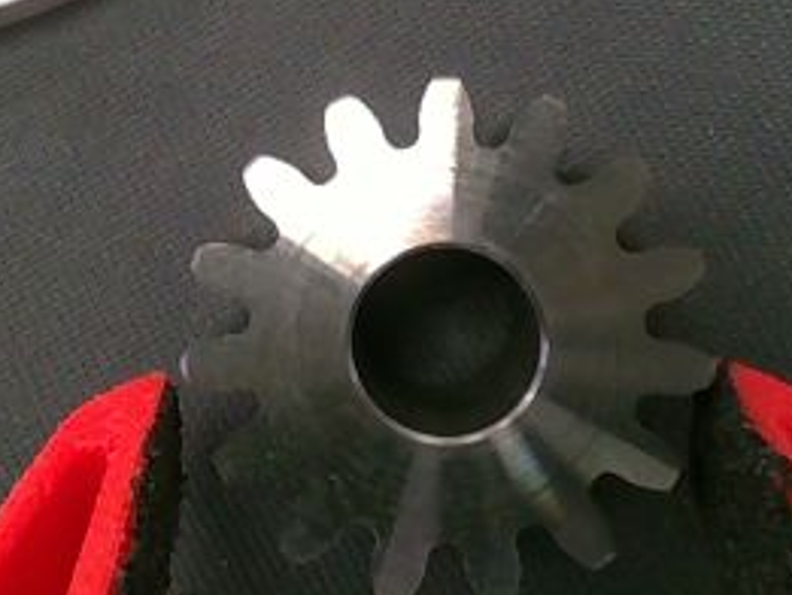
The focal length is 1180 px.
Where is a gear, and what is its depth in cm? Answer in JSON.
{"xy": [450, 356], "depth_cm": 10.8}
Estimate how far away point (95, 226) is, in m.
0.114
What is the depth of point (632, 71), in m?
0.114
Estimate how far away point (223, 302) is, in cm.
11.3
